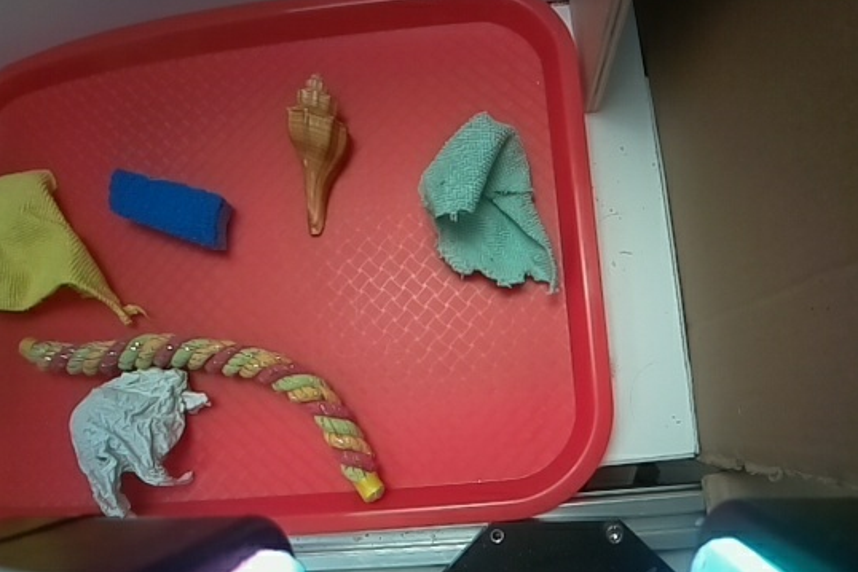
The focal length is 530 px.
Query: how far between the shell at (316, 144) and the green cloth at (491, 199)
Result: 10.6 cm.
Query: the depth at the tray?
Result: 29.7 cm.
Query: How about the sponge, does it exceed 1 cm across? (Y/N)
Result: Y.
Query: Estimate the distance that separates the white ledge at (643, 287) and the sponge at (168, 209).
Result: 28.3 cm.
